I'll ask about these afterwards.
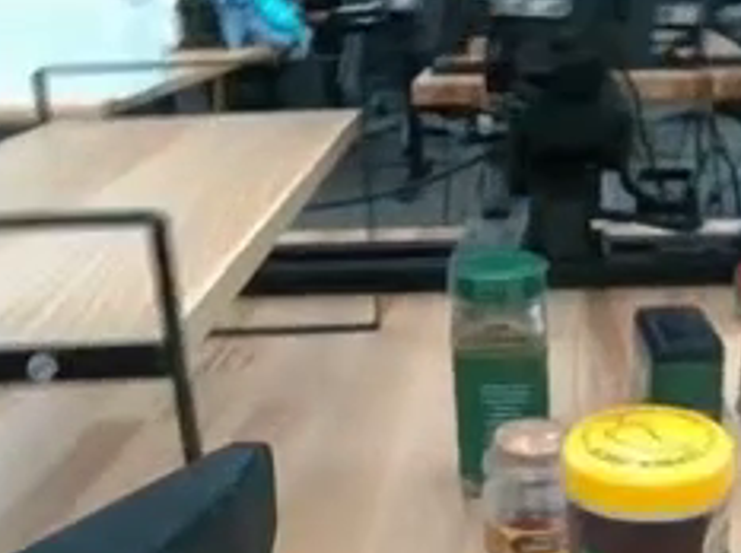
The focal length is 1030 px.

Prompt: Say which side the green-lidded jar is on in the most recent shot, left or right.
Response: right

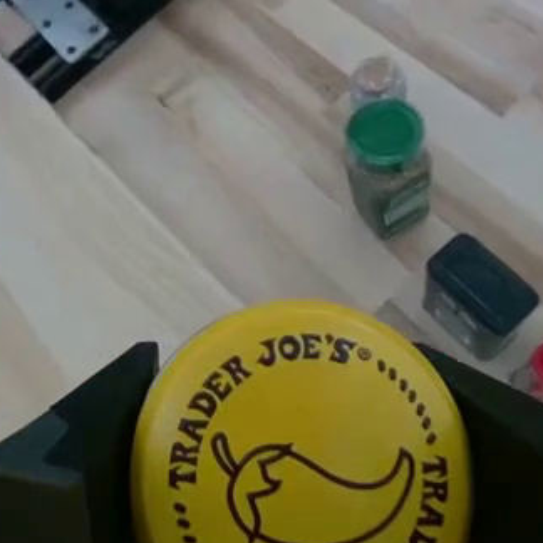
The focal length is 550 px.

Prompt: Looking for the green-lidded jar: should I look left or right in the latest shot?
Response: right

